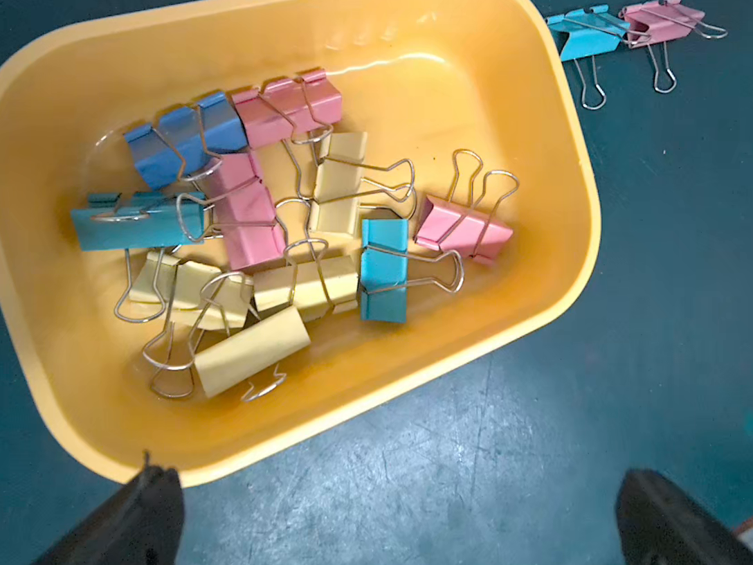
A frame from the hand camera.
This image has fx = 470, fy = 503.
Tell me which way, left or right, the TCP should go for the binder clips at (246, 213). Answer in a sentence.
Measured against the claw, the binder clips at (246, 213) lies left.

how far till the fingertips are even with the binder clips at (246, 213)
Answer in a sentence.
The axial distance from the jaws to the binder clips at (246, 213) is 0.139m.

